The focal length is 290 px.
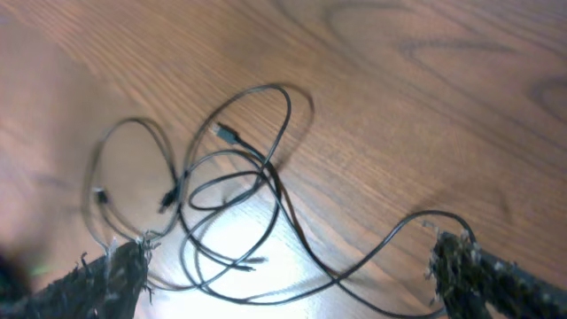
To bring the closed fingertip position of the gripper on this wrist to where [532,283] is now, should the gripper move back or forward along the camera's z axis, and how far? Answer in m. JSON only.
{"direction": "back", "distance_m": 0.034}

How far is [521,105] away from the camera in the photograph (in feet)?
0.952

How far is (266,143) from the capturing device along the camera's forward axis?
378 millimetres

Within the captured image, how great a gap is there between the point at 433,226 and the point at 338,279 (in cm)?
12.0

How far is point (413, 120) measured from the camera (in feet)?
1.056

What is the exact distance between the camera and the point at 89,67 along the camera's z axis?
498 millimetres

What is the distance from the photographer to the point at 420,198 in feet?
1.027

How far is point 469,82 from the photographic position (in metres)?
0.307

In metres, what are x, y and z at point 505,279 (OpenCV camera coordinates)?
(0.051, 0.028, 0.065)

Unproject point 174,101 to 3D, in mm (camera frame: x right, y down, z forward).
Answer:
(-161, -85, 432)

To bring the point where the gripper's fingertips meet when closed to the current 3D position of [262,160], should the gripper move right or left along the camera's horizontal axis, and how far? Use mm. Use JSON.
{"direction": "left", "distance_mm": 24}

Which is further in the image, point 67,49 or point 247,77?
point 67,49

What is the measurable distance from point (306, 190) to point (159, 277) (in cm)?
25.5

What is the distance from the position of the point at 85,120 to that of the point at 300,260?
1.413 feet

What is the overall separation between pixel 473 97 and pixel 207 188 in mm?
340

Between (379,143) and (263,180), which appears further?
(263,180)

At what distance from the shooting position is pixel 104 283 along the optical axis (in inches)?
3.08

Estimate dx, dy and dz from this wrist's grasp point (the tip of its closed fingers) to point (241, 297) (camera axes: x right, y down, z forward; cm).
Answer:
(-5.1, 14.6, 27.7)

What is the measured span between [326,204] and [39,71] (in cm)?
59.4

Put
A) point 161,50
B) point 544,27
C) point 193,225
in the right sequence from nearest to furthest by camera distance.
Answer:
1. point 544,27
2. point 193,225
3. point 161,50

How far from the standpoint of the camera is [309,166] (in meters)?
0.357

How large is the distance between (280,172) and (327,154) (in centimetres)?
6.4

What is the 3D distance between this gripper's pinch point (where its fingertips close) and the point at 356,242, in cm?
25.9

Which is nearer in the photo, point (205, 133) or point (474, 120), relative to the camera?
point (474, 120)

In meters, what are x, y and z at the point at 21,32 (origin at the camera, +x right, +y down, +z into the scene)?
(-0.516, -0.251, 0.568)

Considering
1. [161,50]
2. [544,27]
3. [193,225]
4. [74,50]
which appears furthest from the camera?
[74,50]

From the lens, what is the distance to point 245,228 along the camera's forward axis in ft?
1.238
